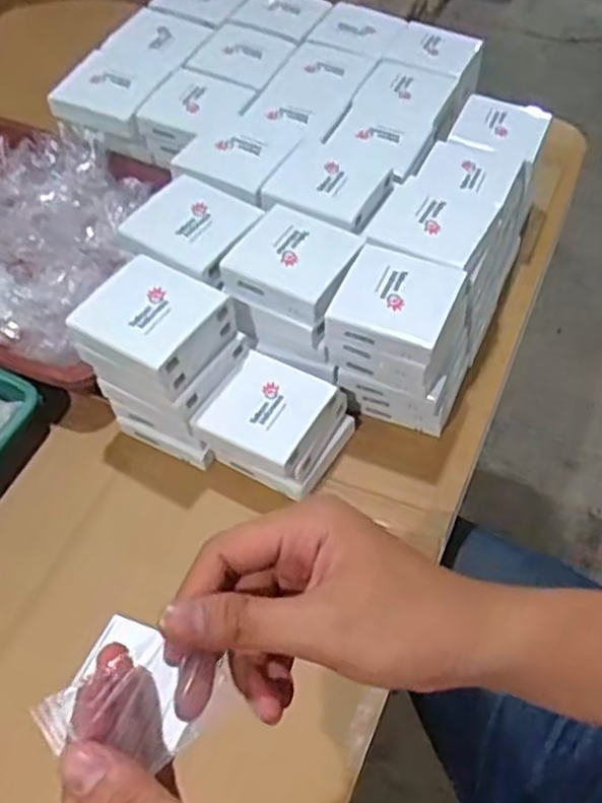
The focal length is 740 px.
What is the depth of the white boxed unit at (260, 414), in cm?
58.1
